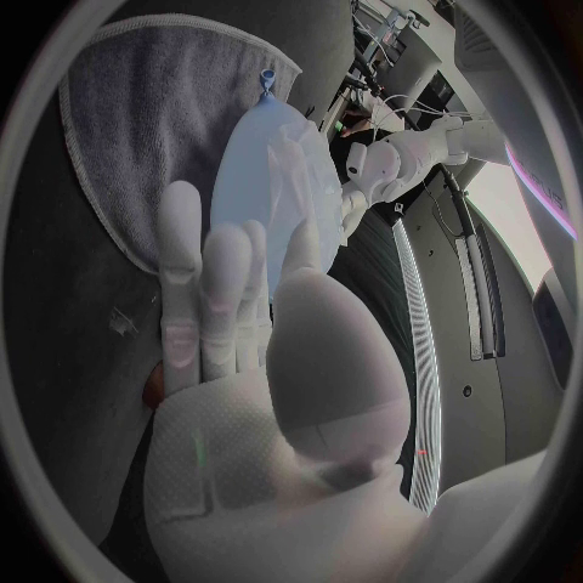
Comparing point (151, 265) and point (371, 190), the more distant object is point (371, 190).
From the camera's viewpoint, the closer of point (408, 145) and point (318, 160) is point (318, 160).
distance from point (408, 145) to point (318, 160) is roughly 32.8 centimeters
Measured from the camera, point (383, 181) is 29.6 centimeters away.
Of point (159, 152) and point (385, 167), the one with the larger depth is point (385, 167).
